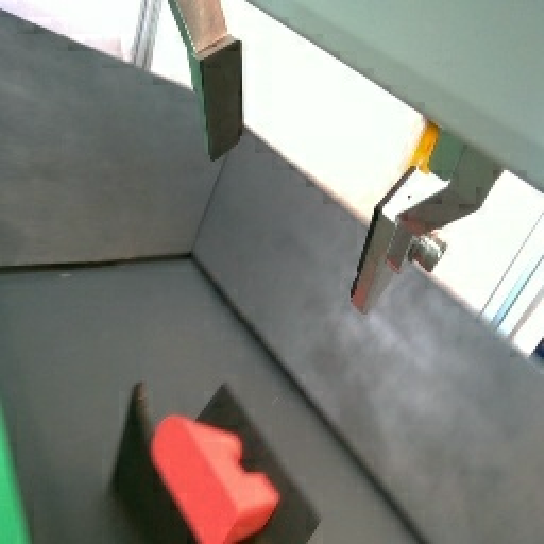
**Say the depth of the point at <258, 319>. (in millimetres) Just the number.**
448

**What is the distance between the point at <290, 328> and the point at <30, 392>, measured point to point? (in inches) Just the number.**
11.0

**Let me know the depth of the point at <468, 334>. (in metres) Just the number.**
0.400

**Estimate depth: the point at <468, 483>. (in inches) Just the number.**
13.4

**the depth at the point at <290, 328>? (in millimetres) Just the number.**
437

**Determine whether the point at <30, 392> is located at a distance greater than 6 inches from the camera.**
yes

